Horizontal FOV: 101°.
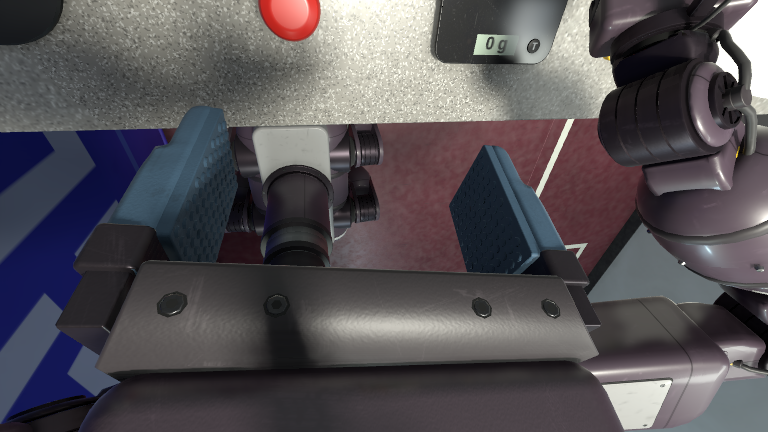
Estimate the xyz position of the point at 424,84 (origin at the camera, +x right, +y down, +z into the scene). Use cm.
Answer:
(5.8, -18.9, 45.4)

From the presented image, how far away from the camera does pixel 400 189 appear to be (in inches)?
67.22

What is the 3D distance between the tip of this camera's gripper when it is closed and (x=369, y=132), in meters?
0.90

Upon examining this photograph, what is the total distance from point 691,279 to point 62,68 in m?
2.76

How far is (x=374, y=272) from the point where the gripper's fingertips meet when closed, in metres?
0.07

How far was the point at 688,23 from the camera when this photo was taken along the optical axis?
228mm

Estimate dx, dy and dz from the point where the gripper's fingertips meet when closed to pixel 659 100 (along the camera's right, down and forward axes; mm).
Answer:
(210, -63, 99)

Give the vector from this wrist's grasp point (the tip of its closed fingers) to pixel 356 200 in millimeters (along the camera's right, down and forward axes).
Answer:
(-81, -31, 924)

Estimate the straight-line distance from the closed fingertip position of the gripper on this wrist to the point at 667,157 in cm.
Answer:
26.1

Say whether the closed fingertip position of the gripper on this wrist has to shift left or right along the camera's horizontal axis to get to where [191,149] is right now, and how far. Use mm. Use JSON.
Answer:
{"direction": "left", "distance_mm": 44}

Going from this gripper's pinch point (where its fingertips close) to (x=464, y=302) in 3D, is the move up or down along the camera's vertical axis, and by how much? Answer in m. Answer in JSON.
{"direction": "down", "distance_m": 0.040}

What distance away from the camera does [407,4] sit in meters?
0.39

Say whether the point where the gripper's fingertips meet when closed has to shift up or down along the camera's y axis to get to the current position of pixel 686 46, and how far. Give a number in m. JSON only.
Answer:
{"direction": "up", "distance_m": 0.103}

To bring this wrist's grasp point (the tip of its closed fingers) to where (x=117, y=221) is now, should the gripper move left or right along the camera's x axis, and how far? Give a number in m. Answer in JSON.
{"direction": "left", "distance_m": 0.049}

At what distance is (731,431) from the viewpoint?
176.4 centimetres

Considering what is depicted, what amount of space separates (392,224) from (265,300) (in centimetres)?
180.0

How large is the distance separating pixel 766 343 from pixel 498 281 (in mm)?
498

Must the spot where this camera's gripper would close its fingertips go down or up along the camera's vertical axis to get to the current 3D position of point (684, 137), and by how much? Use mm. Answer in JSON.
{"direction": "up", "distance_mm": 35}

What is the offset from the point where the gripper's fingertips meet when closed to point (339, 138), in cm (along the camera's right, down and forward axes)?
(-11.2, -19.4, 74.5)

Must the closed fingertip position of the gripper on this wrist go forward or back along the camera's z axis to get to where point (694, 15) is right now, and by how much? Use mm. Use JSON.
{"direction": "forward", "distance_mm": 95}
